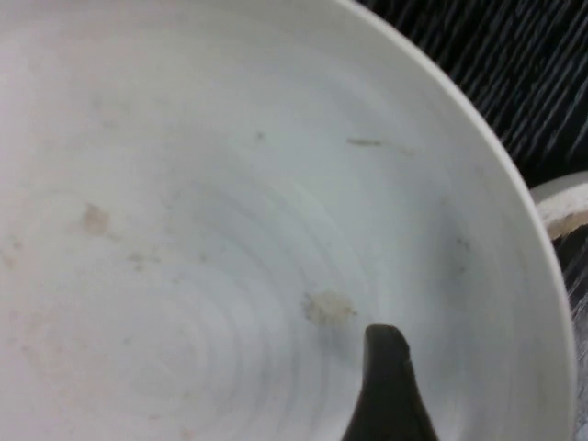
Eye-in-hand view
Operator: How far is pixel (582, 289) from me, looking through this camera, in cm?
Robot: around 14.3 centimetres
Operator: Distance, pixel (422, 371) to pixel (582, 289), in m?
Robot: around 0.046 metres
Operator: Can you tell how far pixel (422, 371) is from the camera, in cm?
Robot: around 14.0 centimetres
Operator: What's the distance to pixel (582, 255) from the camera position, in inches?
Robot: around 5.6 inches
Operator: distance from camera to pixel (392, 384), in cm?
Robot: around 8.6 centimetres
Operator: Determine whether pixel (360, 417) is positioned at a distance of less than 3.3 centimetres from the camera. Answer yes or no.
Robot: no
